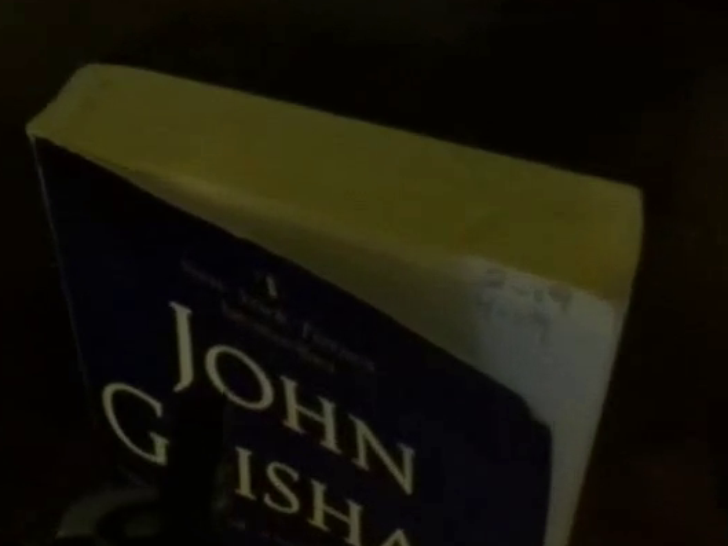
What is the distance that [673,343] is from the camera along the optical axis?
180mm

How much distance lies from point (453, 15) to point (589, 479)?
0.330 feet

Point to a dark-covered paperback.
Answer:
(358, 383)

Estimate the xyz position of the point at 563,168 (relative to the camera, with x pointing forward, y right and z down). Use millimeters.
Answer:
(169, 32, -17)

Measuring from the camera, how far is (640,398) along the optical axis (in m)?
0.19

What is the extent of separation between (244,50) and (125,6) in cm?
2.5

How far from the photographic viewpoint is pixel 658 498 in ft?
0.67

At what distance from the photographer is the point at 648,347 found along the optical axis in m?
0.18

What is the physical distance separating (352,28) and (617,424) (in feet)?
0.30

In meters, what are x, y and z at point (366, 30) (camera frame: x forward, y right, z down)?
(0.170, 0.000, -0.040)

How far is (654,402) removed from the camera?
190 millimetres

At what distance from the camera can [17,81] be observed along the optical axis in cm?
21.2

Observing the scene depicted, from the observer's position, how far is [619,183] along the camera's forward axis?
0.17 m

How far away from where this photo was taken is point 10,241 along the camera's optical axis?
0.806ft

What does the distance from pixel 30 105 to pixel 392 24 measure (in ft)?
0.29
